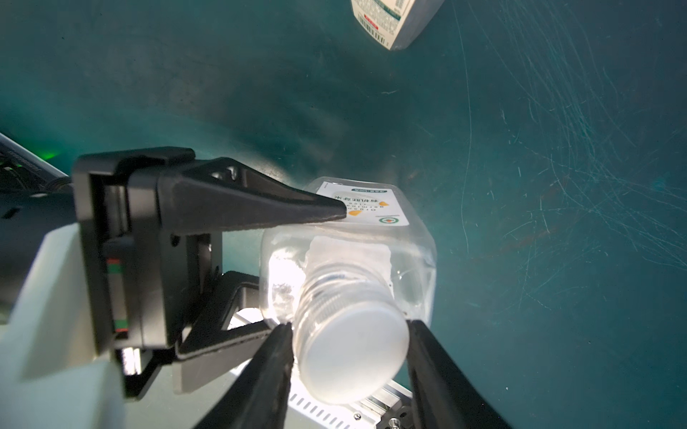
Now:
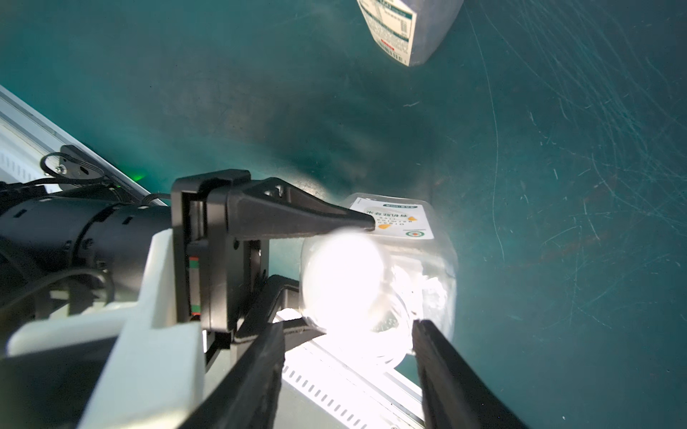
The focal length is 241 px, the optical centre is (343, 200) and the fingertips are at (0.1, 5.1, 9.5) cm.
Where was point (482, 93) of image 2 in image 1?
[460, 86]
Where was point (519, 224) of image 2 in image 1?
[484, 218]
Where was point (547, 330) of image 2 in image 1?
[500, 314]
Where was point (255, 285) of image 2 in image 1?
[205, 285]
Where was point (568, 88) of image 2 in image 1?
[537, 89]
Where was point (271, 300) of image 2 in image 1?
[225, 302]
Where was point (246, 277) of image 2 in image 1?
[192, 278]
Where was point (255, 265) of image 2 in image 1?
[205, 262]
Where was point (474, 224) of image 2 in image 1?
[443, 218]
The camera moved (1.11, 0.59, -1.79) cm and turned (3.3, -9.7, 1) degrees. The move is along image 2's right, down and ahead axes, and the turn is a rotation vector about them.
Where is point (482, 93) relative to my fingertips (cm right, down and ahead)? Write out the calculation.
In image 1: (460, 86)
Lens distortion: small
Without the rotation = (460, 86) rotated by (-3.3, 9.7, -1) degrees = (509, 89)
Disparity in x = 509 - 482 = 27 px
Pixels from centre = 509 - 343 = 166 px
Depth = (focal length · move right - pixels from centre · move ahead) / disparity = (241 · 1.11 - 166 · (-1.79)) / 27 = (267.51 - (-297.14)) / 27 = 564.65 / 27 = 20.9 cm
Right of the camera ≈ 12.0 cm
Down from the camera ≈ -8.7 cm
From the fingertips = (right, down, depth) - fingertips = (12.0, -8.7, 20.9) - (0.1, 5.1, 9.5) = (11.9, -13.8, 11.4) cm
Between the fingers? no
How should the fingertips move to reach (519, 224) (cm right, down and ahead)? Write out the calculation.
In image 1: (484, 218)
Lens distortion: small
Without the rotation = (484, 218) rotated by (-3.3, 9.7, -1) degrees = (547, 232)
Disparity in x = 547 - 519 = 28 px
Pixels from centre = 547 - 343 = 204 px
Depth = (focal length · move right - pixels from centre · move ahead) / disparity = (241 · 1.11 - 204 · (-1.79)) / 28 = (267.51 - (-365.16)) / 28 = 632.67 / 28 = 22.6 cm
Right of the camera ≈ 16.5 cm
Down from the camera ≈ 2.1 cm
From the fingertips = (right, down, depth) - fingertips = (16.5, 2.1, 22.6) - (0.1, 5.1, 9.5) = (16.4, -3.0, 13.1) cm
Between the fingers? no
